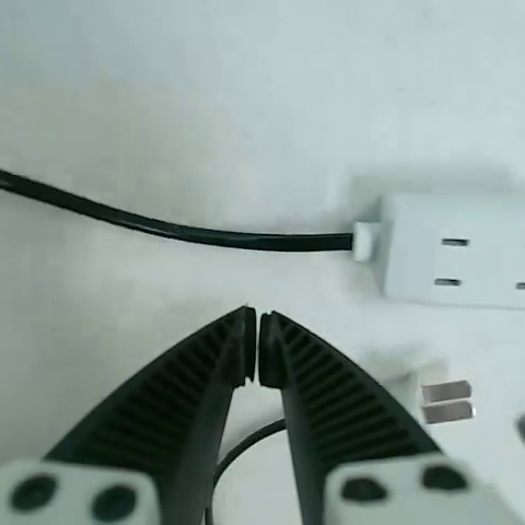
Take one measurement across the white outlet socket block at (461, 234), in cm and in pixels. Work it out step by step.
True span: about 3.5 cm
Edges: (458, 304), (463, 194)
Span in pixels = sqrt((463 - 458)^2 + (304 - 194)^2) = 110 px
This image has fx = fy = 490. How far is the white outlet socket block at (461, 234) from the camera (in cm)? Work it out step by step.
Depth = focal length * true span / span in pixels = 490 * 3.5 / 110 = 15.6 cm
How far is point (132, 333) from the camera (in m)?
0.181
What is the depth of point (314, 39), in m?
0.144
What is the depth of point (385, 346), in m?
0.179
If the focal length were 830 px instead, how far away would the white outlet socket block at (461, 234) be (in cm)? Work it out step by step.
Depth = focal length * true span / span in pixels = 830 * 3.5 / 110 = 26.4 cm
